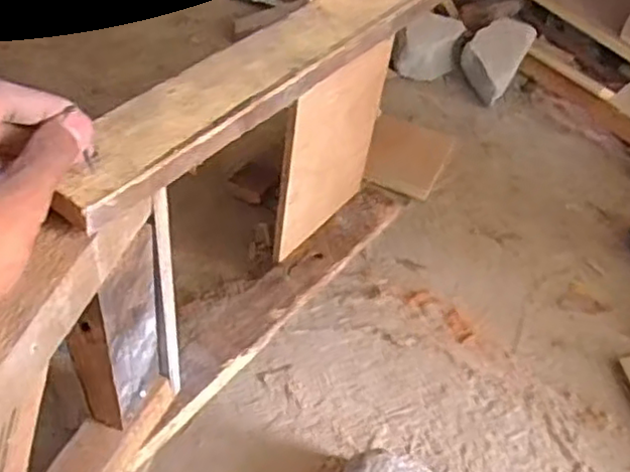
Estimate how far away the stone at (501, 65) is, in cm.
105.8
